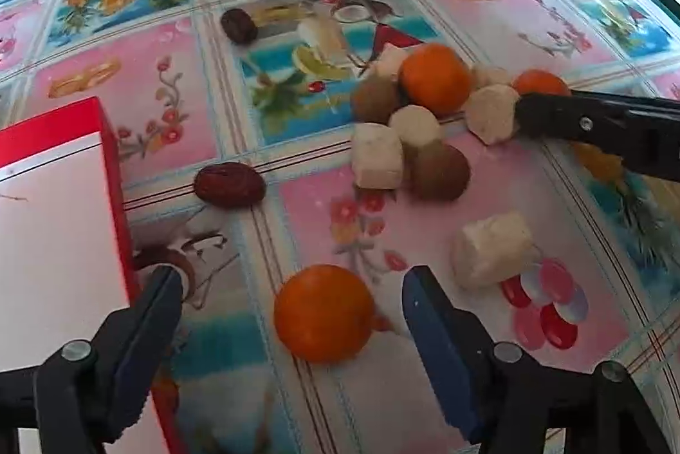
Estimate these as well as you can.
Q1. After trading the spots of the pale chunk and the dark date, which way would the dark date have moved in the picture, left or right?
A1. right

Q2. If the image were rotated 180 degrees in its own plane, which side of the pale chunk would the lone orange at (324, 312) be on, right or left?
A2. right

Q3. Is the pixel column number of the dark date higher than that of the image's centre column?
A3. no

